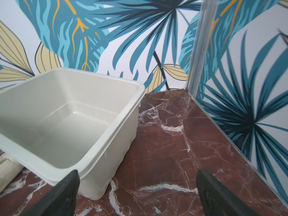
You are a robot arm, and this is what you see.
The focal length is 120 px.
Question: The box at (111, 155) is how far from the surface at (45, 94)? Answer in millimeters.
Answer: 276mm.

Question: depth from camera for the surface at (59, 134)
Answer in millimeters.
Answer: 344mm.

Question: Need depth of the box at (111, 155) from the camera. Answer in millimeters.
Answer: 206mm.

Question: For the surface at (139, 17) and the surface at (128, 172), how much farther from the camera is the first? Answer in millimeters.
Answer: 118mm.

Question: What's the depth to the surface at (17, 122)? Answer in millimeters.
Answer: 276mm.

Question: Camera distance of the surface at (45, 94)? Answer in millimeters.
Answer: 328mm.

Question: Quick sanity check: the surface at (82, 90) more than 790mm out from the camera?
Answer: No.

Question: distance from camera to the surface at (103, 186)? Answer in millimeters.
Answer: 217mm.

